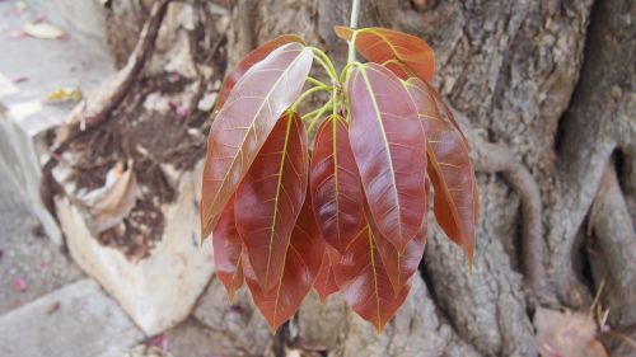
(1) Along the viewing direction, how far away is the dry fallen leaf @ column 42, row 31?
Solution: The depth is 63 in.
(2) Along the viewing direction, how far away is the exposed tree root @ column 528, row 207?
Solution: The depth is 44 in.
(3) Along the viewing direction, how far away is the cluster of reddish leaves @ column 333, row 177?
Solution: The depth is 29 in.
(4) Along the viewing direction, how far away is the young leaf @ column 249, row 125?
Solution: The depth is 28 in.
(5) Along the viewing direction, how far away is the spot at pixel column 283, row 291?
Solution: The depth is 31 in.
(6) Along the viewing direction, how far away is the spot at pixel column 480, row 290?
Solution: The depth is 43 in.
